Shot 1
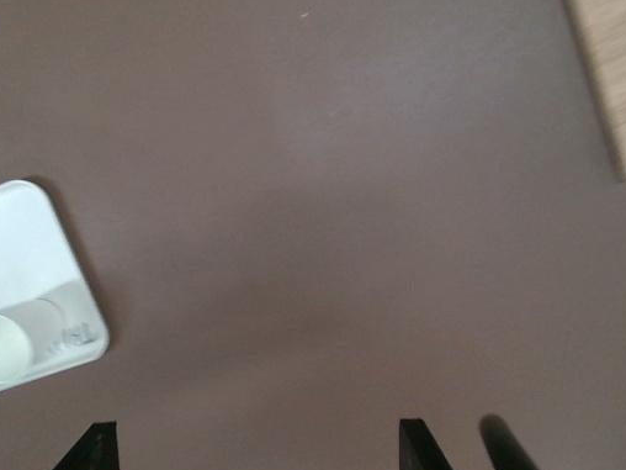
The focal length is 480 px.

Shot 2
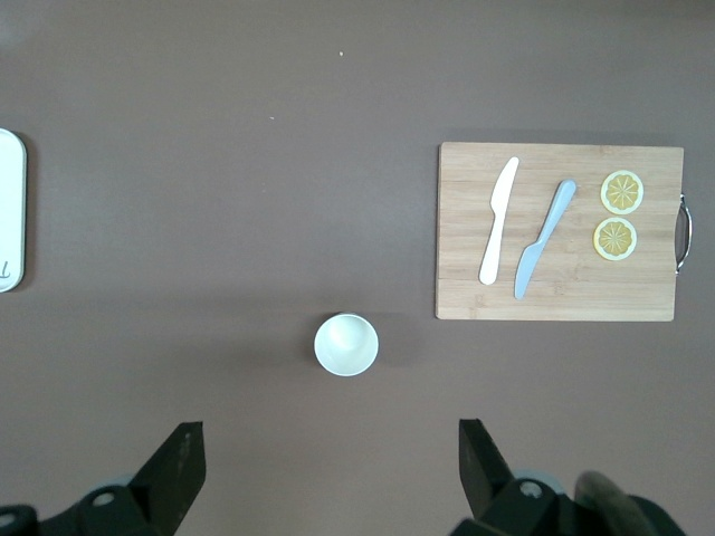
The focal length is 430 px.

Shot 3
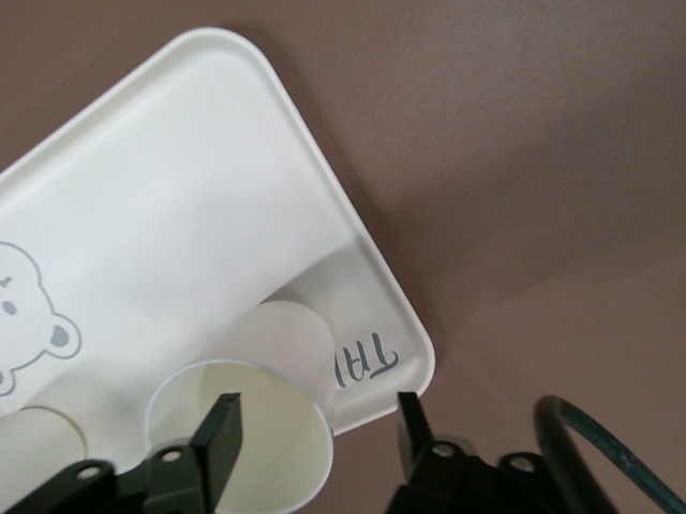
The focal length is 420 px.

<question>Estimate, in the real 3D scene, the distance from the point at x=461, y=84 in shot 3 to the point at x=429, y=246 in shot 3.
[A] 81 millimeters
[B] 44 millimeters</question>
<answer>A</answer>
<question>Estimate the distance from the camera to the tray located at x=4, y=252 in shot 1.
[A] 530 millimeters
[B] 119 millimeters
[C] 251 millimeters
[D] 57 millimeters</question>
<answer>A</answer>
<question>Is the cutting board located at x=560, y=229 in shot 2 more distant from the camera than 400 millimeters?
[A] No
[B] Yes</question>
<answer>B</answer>
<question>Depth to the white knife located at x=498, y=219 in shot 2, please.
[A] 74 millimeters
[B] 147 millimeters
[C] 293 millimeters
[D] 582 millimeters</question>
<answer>D</answer>
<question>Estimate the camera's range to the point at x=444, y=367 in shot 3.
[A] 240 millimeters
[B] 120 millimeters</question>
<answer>A</answer>
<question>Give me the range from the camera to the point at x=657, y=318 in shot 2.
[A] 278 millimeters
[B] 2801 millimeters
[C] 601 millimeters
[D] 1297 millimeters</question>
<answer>C</answer>
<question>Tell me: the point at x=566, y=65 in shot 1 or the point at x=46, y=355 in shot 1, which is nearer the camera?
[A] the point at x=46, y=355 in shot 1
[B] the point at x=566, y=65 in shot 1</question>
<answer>B</answer>
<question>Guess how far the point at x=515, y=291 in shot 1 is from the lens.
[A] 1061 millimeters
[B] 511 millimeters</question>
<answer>B</answer>
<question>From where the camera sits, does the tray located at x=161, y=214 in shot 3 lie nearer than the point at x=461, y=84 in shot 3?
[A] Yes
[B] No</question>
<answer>B</answer>
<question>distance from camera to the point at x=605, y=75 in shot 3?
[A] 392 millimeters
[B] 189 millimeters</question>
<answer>B</answer>
